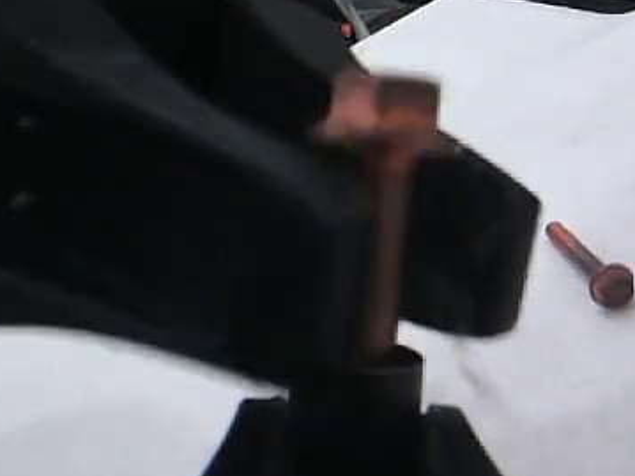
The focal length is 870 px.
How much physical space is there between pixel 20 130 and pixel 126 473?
307 mm

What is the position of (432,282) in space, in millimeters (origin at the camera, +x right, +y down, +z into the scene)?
(16, 6, 121)

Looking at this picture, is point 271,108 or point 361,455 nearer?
point 361,455

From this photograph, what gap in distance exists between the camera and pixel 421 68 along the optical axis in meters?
0.685

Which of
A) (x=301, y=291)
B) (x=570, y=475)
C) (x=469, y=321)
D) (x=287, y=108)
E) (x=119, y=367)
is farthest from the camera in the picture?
(x=119, y=367)

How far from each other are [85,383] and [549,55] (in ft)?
1.270

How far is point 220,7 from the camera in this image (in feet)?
0.543

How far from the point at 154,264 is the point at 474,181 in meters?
0.044

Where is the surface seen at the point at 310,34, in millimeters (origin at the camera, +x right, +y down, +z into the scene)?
(-1, -36, 152)

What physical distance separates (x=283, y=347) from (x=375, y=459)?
17 mm

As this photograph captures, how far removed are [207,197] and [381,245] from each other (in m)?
0.023

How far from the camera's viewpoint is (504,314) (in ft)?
0.389

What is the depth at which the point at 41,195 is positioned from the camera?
0.123 meters

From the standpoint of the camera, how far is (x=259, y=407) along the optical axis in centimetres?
11.4

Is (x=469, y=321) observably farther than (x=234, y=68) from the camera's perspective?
No

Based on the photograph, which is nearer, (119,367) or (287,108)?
(287,108)

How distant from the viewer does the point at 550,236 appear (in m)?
0.428

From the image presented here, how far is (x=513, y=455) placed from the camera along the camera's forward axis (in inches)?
12.81

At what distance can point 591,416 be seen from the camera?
32.8 centimetres

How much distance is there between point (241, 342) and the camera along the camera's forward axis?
0.348ft

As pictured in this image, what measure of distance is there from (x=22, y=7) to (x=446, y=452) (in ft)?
0.261

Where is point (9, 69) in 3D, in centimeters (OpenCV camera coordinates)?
(-4.0, -2.2, 11.4)

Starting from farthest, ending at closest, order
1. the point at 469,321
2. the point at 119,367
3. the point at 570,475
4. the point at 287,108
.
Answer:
the point at 119,367 > the point at 570,475 > the point at 287,108 > the point at 469,321
